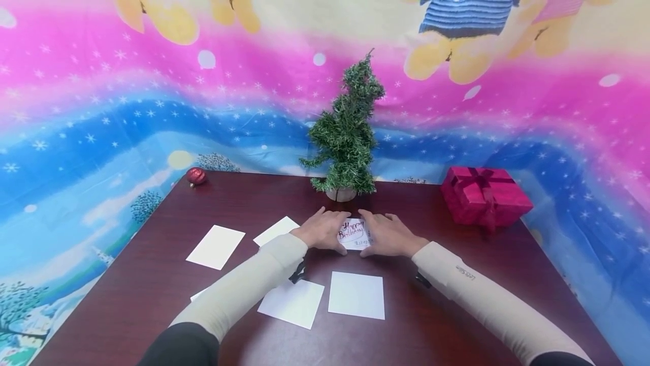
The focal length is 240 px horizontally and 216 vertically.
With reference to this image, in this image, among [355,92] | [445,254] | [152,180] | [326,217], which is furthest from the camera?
[152,180]

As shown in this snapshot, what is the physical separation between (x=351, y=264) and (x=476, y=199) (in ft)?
1.151

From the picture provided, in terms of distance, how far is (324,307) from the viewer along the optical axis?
472mm

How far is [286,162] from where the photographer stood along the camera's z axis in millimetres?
739

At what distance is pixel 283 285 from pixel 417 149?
533 millimetres

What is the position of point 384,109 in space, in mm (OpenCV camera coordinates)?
(156, -201, 585)

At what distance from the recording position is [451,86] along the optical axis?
0.513m

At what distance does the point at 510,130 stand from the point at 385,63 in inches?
14.59

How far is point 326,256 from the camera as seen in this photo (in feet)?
1.825

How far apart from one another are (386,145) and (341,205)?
229mm

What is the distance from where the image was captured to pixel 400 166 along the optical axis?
736 mm

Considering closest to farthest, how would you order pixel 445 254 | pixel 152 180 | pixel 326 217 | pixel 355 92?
pixel 445 254
pixel 355 92
pixel 326 217
pixel 152 180

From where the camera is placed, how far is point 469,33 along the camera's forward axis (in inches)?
17.03

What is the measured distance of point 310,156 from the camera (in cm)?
71.2

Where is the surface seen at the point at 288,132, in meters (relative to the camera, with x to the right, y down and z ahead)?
(-0.094, -0.159, 0.681)

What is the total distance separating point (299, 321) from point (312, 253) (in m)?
0.154

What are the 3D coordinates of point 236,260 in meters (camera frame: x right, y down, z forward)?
(-0.194, 0.197, 0.544)

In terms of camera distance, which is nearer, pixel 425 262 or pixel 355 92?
pixel 425 262

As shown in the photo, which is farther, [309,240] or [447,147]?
[447,147]

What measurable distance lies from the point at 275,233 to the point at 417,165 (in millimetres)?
472

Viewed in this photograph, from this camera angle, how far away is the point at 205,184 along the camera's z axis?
734 mm

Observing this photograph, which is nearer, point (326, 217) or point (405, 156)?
point (326, 217)

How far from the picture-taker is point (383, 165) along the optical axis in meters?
0.740
